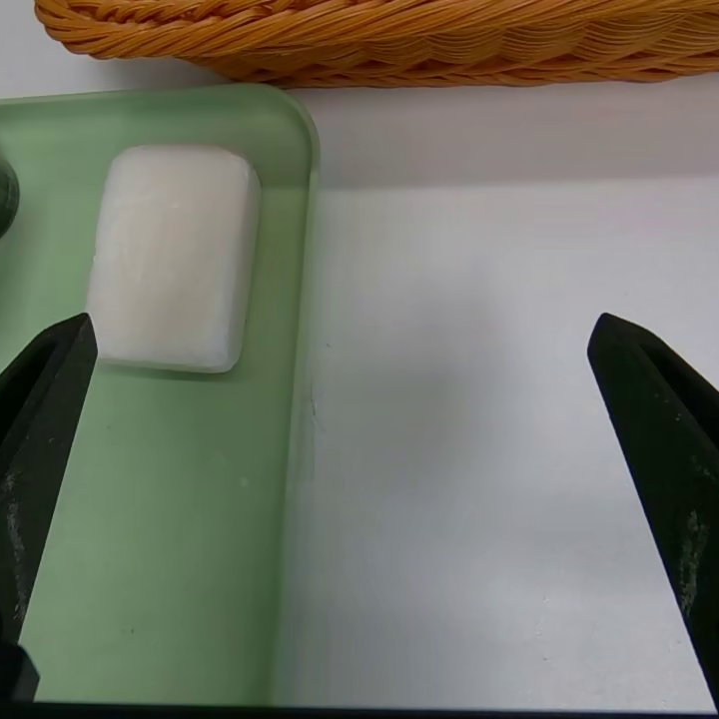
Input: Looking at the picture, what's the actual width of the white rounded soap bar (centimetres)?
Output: 6.0 cm.
